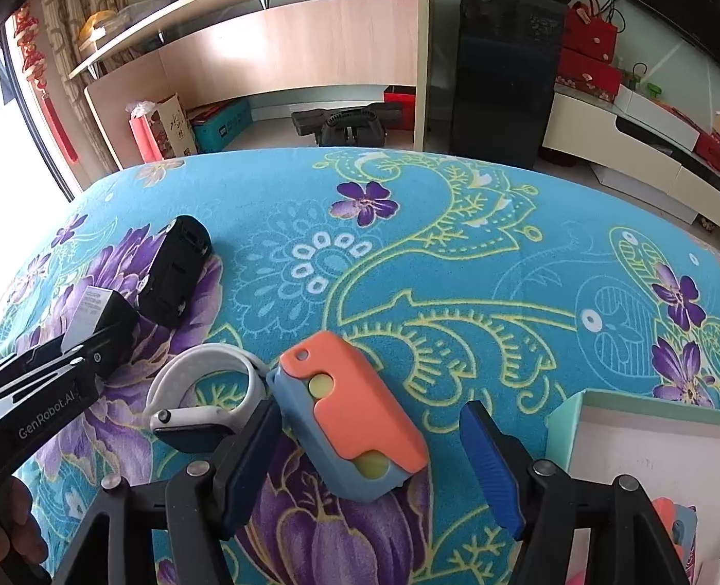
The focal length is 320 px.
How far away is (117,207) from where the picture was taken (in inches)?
10.25

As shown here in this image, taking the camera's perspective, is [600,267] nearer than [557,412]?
No

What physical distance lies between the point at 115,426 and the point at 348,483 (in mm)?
140

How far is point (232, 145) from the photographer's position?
1276 mm

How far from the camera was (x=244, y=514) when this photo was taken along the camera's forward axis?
6.1 centimetres

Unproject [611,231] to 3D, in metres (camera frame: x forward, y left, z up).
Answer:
(0.179, -0.187, 0.052)

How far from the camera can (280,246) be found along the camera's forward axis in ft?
0.617

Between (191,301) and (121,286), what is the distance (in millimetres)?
78

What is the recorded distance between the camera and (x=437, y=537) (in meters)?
0.095

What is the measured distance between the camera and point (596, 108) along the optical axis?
28.20 inches

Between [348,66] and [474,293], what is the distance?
4.038 feet

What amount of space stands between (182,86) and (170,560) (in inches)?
67.27

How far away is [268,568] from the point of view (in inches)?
3.47

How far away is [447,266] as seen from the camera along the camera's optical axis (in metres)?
0.168

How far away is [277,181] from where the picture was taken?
232mm

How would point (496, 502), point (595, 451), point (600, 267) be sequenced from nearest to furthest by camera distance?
point (496, 502), point (595, 451), point (600, 267)

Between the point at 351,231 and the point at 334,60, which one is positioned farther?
the point at 334,60

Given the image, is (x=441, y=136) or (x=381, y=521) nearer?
(x=381, y=521)

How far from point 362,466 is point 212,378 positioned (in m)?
0.089

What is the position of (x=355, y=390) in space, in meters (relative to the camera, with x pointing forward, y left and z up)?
(0.110, 0.002, -0.035)

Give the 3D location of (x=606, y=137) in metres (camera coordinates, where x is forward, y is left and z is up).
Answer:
(0.778, -0.876, 0.596)

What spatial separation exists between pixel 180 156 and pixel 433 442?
1416 mm

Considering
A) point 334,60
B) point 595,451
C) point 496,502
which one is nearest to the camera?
point 496,502
